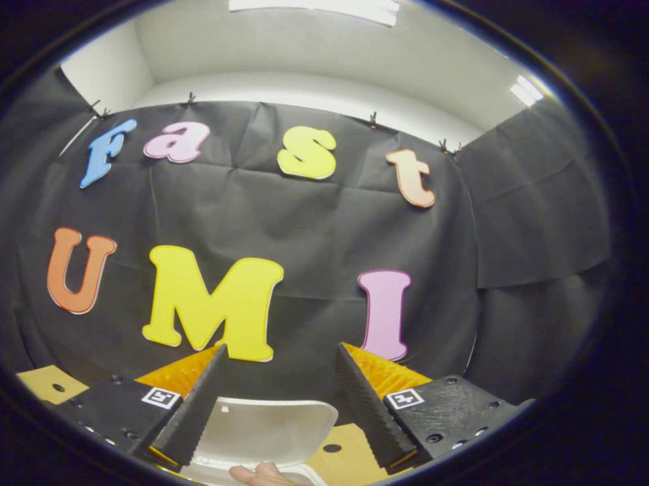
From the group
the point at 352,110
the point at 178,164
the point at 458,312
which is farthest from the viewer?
the point at 352,110

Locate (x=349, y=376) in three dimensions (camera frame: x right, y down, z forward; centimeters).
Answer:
(1.9, 9.2, 10.9)

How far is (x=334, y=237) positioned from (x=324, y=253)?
0.06m

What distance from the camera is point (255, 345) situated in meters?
0.45

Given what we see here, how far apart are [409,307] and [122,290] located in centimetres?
80.1

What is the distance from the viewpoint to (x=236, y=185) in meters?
0.55

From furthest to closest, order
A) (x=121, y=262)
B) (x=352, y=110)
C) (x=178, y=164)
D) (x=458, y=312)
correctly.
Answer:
(x=352, y=110)
(x=458, y=312)
(x=178, y=164)
(x=121, y=262)

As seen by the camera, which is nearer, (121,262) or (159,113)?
(121,262)

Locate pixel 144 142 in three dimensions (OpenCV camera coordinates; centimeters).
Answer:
(-61.7, -42.8, 48.5)

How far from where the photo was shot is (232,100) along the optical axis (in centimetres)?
66.1

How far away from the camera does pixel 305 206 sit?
594 mm

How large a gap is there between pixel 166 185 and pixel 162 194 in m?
0.04

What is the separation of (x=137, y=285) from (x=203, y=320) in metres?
0.21

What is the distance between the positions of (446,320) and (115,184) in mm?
1205

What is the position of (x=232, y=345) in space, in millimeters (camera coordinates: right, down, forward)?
(-215, 287, 434)

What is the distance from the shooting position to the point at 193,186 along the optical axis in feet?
1.68

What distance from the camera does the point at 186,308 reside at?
0.42m

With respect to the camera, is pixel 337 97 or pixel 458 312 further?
pixel 337 97

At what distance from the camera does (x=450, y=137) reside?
901 millimetres

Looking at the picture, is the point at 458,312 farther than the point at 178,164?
Yes

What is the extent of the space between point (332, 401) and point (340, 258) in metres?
0.47

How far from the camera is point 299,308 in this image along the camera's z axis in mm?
507

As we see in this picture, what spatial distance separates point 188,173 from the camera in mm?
518
